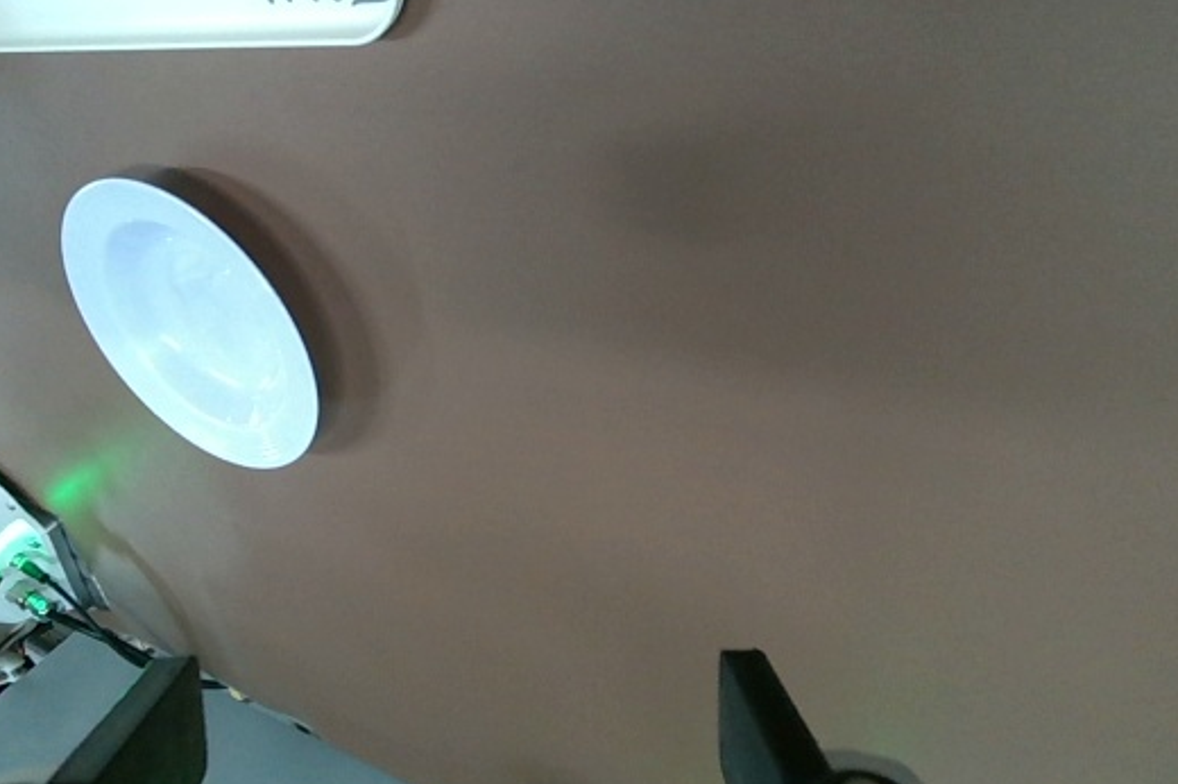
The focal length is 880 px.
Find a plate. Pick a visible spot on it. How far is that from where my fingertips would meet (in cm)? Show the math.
Where the fingertips would meet: at (464, 665), depth ≈ 16.4 cm
Plate: at (182, 313), depth ≈ 60.9 cm
Ahead = object depth − fingertip depth = 60.9 − 16.4 = 44.5 cm
Right of the fingertips ≈ -22.6 cm
Down from the fingertips ≈ -8.2 cm
Straight-line distance = √(ahead² + right² + down²) = √(44.5² + (-22.6)² + (-8.2)²) = 50.6 cm
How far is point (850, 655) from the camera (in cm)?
47.3
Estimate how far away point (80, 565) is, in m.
1.033
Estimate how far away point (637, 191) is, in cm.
38.7
